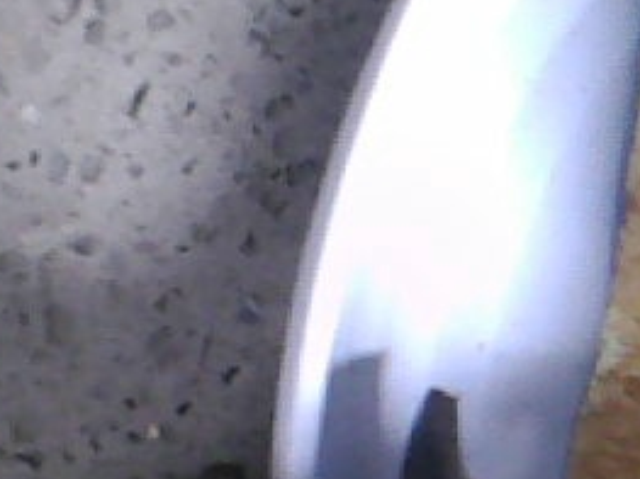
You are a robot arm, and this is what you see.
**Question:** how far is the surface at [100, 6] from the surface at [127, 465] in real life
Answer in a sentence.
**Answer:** The direct distance between the surface at [127, 465] and the surface at [100, 6] works out to 50 millimeters.

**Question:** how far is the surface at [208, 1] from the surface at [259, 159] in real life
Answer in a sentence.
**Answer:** The direct distance between the surface at [259, 159] and the surface at [208, 1] works out to 18 millimeters.

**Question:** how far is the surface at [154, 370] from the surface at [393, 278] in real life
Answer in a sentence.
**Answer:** The direct distance between the surface at [393, 278] and the surface at [154, 370] works out to 29 millimeters.

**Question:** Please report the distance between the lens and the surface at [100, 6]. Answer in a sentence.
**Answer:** The image puts the surface at [100, 6] at a depth of 130 millimeters.

